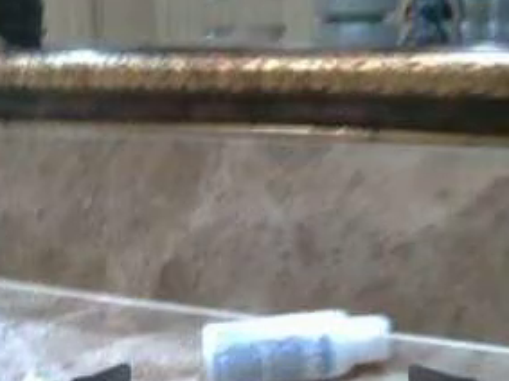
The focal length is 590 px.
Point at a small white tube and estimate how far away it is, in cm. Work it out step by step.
Position in the image: (317, 345)
Endpoints: (203, 360), (387, 337)
Size in pixels = sqrt((387 - 203)^2 + (360 - 337)^2) = 185 px
True size ≈ 13.8 cm
Distance = focal length * true size / size in pixels = 590 * 13.8 / 185 = 44.0 cm
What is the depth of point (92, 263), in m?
0.564
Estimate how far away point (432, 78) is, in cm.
42.6
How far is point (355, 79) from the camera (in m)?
0.443
